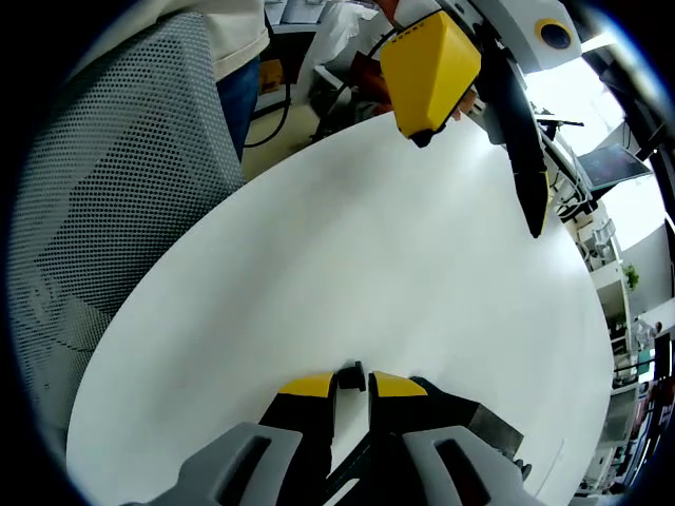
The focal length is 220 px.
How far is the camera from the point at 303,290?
137mm

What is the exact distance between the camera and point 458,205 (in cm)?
21.2

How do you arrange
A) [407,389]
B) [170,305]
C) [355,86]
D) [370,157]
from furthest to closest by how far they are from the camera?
[355,86] > [370,157] > [170,305] > [407,389]

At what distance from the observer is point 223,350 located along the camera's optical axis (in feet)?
0.36

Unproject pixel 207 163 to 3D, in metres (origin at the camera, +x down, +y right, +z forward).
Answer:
(-0.077, -0.104, 0.129)

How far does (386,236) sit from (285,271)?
3.17 inches

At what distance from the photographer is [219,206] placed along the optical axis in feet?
0.46

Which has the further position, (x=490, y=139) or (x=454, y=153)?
(x=454, y=153)

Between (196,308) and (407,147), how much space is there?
258 mm

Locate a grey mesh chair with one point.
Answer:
(117, 179)

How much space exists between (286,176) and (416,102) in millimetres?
150

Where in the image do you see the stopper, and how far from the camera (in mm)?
[353, 375], 117 mm

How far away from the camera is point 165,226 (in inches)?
5.17

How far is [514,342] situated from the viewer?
171 millimetres

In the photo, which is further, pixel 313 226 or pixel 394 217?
pixel 394 217

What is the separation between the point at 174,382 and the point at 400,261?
0.587ft

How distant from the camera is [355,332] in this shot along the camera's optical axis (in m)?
0.14

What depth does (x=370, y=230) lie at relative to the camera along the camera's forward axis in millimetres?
167

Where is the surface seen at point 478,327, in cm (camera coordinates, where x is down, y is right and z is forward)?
(5.2, 11.3, 16.4)
